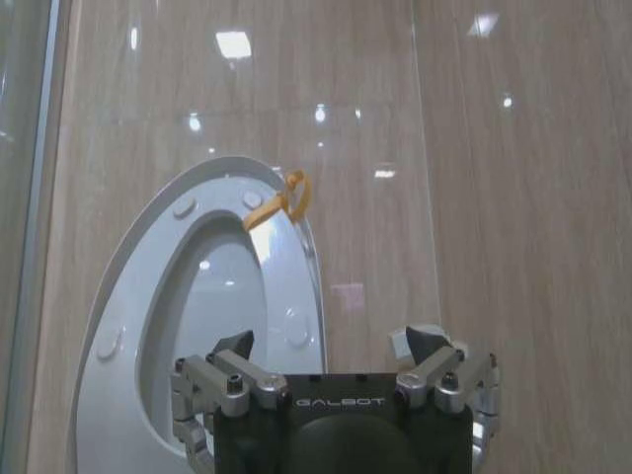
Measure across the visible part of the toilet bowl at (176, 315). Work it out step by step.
Physical size ≈ 37.4 cm
Edges: (91, 315), (321, 315)
Size in the image = 321 − 91 = 230 px
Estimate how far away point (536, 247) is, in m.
0.46
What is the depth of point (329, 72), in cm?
95.1
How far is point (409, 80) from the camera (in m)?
0.93
